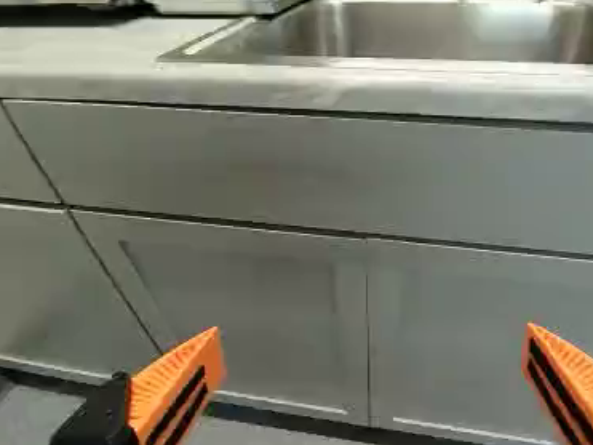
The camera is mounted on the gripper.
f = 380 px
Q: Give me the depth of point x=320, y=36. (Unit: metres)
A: 0.761 metres
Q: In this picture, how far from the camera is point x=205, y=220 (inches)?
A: 24.1 inches
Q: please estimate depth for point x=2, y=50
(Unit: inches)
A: 24.2 inches
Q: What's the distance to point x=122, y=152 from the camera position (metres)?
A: 0.574 metres
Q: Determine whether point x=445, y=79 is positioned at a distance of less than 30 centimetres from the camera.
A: No
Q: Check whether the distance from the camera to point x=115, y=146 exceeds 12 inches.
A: Yes
